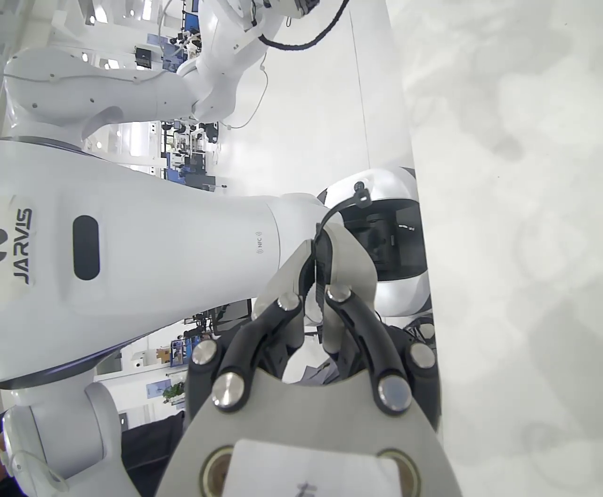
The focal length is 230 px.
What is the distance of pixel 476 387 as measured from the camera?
25.5 cm

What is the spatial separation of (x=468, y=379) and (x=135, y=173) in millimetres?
511

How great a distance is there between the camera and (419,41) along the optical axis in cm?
29.8

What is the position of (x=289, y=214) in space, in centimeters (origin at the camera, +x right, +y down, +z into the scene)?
(-2.1, -5.1, 44.3)

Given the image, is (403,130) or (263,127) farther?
(263,127)

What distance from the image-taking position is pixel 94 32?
3.662 metres

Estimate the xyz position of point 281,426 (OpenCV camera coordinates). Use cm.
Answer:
(-0.5, 4.3, 5.1)

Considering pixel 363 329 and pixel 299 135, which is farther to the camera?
pixel 299 135

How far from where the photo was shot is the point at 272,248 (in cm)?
40.5

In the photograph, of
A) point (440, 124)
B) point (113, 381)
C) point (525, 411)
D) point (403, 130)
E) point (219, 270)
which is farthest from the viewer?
point (113, 381)

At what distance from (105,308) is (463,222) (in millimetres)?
429

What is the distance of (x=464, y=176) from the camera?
262 millimetres

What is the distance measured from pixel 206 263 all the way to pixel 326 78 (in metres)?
1.845

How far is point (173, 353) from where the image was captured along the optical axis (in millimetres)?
4232

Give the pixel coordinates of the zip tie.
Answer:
(362, 200)

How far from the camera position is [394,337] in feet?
0.251

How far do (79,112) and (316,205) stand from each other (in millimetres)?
426

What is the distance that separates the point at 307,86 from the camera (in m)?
1.872
